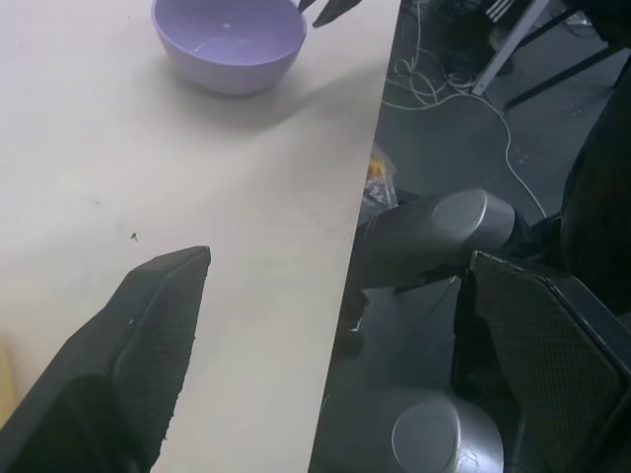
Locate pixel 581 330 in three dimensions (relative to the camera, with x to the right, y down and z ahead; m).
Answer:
(0.046, 0.016, 0.066)

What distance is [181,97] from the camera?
0.333 meters

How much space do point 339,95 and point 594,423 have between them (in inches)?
13.71

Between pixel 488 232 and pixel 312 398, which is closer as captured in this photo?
pixel 312 398

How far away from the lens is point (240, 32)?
371 mm

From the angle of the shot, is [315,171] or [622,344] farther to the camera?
[315,171]

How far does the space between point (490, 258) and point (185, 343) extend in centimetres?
7.4

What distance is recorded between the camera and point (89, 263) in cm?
25.5

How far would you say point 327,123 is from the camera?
34.9 centimetres

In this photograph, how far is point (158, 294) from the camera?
0.072 metres

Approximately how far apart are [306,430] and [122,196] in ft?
0.665

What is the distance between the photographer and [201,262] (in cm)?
9.6

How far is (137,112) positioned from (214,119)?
0.062 meters

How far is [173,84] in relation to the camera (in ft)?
1.108

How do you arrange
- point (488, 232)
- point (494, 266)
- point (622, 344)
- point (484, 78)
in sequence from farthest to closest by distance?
point (484, 78), point (488, 232), point (494, 266), point (622, 344)

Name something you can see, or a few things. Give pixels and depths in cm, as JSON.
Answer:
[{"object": "bowl", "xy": [229, 40], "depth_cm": 36.8}]

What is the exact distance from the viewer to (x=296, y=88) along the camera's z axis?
1.188 ft

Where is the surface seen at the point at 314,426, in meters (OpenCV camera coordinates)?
(0.000, 0.111, 0.227)
